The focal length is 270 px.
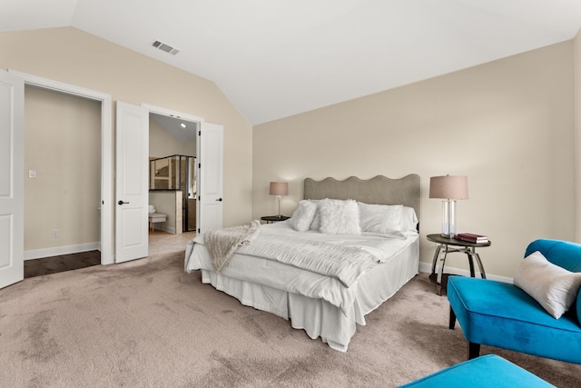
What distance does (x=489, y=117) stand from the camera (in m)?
3.17

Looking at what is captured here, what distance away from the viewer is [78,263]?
3918 millimetres

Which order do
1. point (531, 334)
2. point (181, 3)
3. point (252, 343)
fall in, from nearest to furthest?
point (531, 334)
point (252, 343)
point (181, 3)

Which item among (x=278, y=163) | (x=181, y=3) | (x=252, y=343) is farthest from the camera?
(x=278, y=163)

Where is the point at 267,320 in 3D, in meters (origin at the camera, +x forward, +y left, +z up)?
(2.20, 0.19, -1.04)

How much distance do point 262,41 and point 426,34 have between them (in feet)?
6.94

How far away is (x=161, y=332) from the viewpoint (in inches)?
79.3

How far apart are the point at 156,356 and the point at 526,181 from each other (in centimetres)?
387

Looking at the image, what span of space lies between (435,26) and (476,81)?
34.2 inches

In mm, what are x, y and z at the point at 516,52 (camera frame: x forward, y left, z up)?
(2984, -2533, 1584)

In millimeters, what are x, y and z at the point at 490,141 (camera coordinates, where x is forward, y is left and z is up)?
(3166, -2375, 625)

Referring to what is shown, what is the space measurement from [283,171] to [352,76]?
2188mm

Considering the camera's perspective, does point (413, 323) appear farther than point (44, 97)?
No

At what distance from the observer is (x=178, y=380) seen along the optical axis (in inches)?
59.2

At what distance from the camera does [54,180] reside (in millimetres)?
4375

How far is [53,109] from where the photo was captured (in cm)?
432

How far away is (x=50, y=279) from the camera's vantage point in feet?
10.4

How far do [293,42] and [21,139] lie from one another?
354cm

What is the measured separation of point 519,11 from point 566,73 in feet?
2.79

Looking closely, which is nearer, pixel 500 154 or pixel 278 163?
pixel 500 154

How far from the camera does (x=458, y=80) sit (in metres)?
3.38

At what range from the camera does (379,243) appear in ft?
8.54

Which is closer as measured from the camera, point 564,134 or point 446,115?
point 564,134
